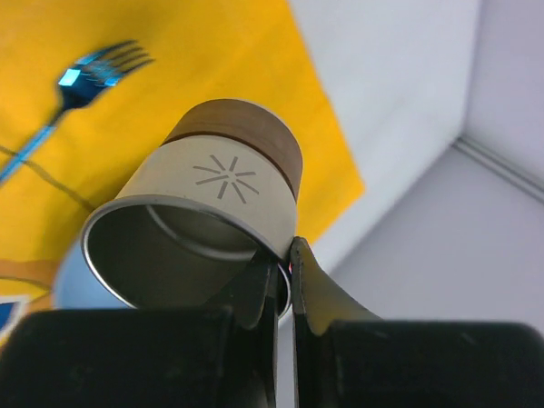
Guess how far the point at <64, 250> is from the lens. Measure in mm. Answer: 278
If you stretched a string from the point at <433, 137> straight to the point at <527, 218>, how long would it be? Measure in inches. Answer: 10.7
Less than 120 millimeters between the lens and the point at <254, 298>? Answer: yes
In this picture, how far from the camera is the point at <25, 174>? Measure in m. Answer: 0.221
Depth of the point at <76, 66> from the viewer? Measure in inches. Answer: 7.9
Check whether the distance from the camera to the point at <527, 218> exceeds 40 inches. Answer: no
